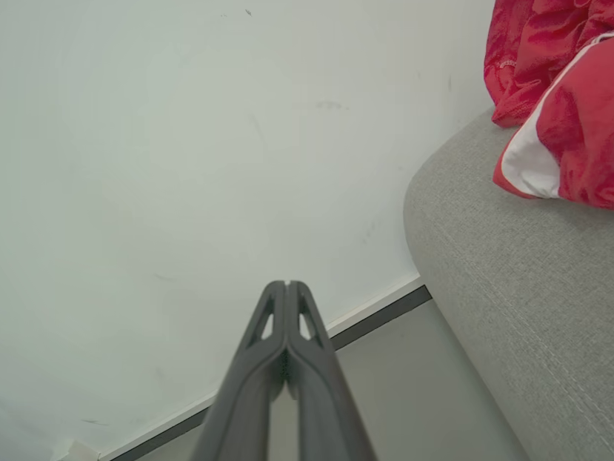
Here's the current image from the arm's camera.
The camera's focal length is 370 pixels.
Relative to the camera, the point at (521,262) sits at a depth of 0.263 m.
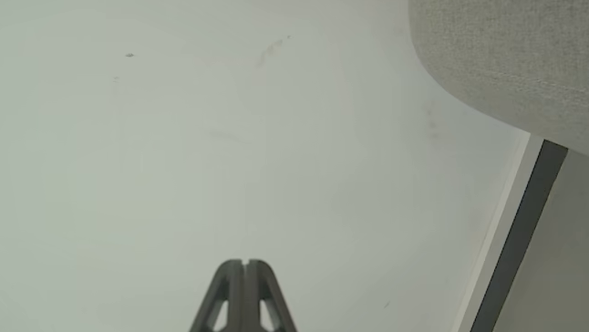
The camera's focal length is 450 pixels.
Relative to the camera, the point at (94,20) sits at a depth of 0.520 m.
